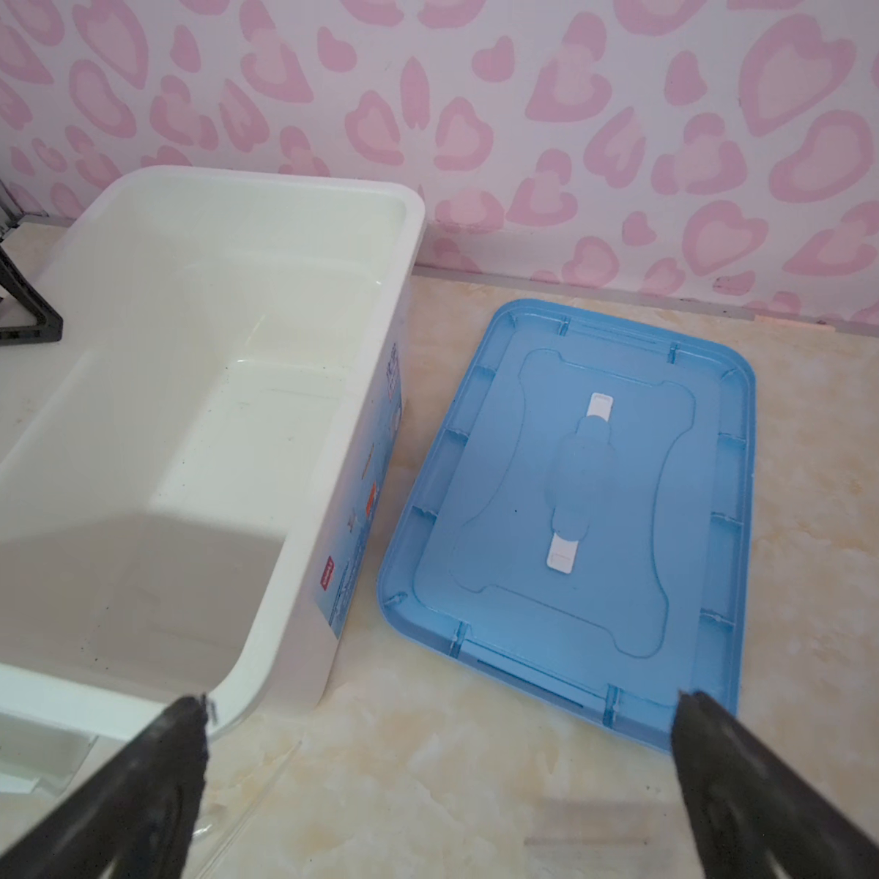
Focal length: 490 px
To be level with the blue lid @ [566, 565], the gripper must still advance 22.3 centimetres.
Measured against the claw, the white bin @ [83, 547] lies left.
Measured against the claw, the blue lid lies right.
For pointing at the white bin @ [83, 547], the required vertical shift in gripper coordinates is down.
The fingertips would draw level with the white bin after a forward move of 21.9 centimetres.
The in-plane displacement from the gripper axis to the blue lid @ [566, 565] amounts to 9.8 centimetres right and 15.3 centimetres down.
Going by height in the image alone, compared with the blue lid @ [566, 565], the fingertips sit lower.
